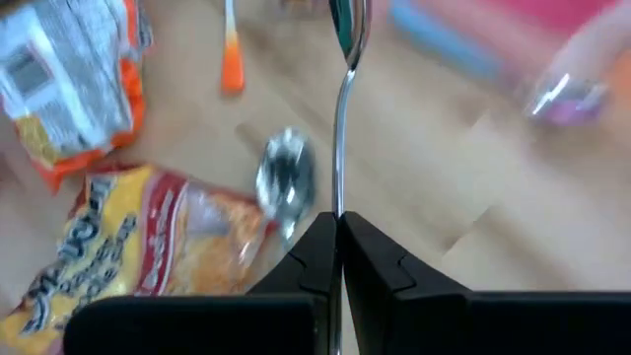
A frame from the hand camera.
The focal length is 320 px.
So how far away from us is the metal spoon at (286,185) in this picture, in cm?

It's roughly 19.8 cm from the lens.

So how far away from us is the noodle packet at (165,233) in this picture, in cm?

It's roughly 17.2 cm from the lens.

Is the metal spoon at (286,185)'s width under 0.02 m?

no

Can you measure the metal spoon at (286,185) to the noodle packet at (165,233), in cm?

About 7.2 cm apart.

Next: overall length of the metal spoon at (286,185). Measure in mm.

I make the metal spoon at (286,185) about 70 mm.

